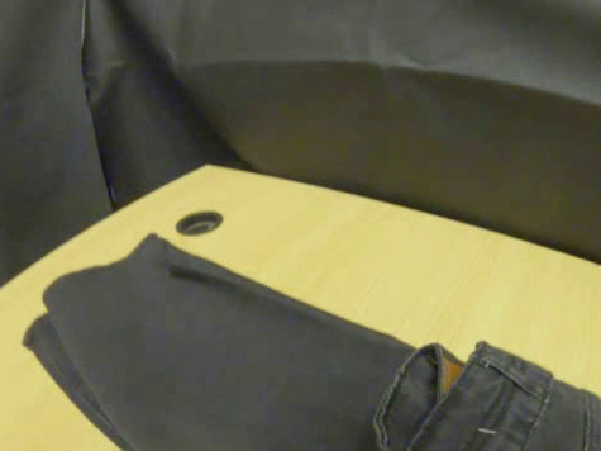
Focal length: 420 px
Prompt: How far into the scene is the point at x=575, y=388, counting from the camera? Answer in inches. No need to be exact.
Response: 8 inches

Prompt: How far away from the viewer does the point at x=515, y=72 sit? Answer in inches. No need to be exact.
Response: 13 inches

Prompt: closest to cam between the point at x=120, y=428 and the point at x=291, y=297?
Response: The point at x=120, y=428

